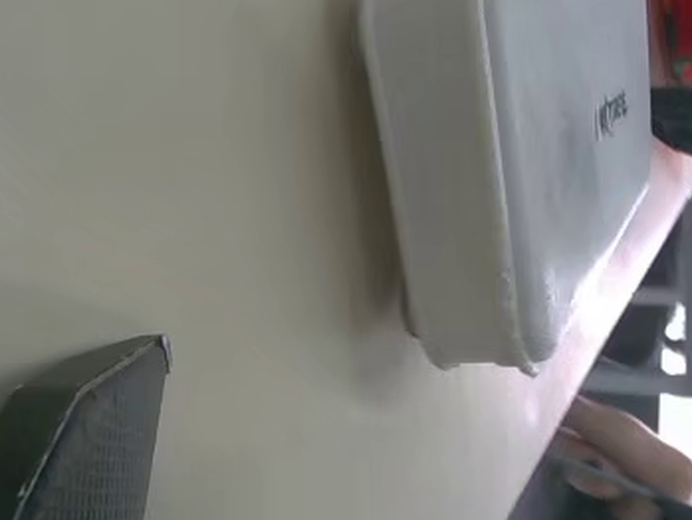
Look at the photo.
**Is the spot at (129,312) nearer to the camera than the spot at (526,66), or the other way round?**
The spot at (129,312).

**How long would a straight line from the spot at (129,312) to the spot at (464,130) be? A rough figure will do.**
Around 61 mm.

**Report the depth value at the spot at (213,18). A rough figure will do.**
Around 116 mm.

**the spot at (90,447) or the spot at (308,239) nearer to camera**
The spot at (90,447).

